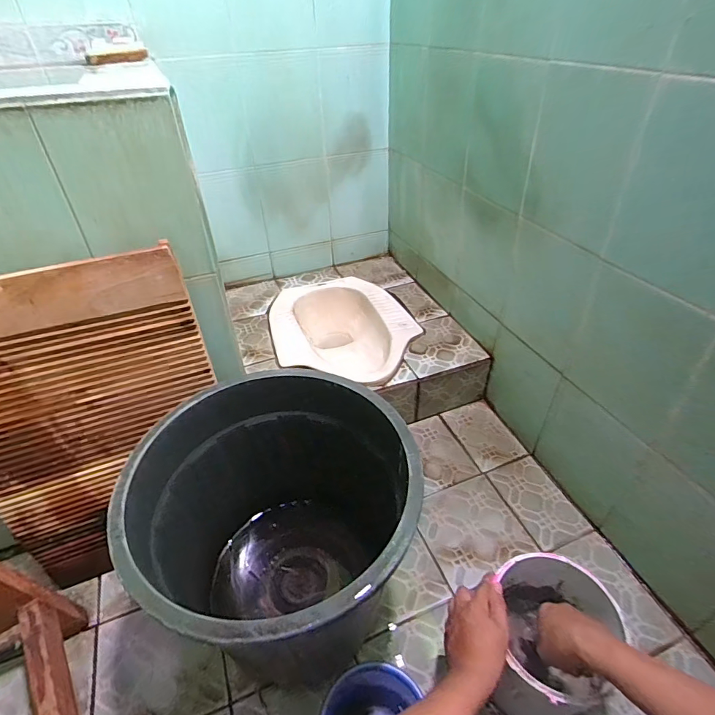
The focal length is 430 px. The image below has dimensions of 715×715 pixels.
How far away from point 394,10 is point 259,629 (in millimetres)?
1368

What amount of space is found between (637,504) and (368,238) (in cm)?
105.1

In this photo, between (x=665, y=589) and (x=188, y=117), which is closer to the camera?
(x=665, y=589)

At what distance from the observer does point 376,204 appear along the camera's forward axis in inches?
54.80

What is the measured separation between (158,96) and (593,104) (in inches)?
25.82

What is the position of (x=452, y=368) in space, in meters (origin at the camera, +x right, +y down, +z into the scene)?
(0.231, 0.026, 1.045)

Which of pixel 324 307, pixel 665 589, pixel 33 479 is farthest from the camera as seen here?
pixel 324 307

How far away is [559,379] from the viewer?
0.880 metres

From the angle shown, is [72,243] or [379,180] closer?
[72,243]

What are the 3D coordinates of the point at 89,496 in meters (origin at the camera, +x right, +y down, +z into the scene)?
(-0.460, 0.239, 0.739)

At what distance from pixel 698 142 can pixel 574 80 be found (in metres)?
0.293

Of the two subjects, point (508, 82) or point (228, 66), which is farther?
point (228, 66)

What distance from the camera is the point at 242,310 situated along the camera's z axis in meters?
1.240

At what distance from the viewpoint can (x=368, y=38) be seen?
1.155m

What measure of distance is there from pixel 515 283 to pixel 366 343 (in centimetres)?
46.6

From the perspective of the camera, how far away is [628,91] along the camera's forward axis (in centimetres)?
62.4

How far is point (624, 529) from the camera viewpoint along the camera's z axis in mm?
843

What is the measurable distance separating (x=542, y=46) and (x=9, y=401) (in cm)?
101.2

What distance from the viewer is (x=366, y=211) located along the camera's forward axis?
4.574 feet

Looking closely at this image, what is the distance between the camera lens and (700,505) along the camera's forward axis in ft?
2.227

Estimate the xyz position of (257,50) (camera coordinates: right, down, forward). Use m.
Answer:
(-0.246, -0.757, 1.061)

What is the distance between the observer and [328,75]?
114.8 centimetres

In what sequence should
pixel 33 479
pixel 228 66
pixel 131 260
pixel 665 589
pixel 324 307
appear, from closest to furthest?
pixel 131 260 < pixel 33 479 < pixel 665 589 < pixel 228 66 < pixel 324 307
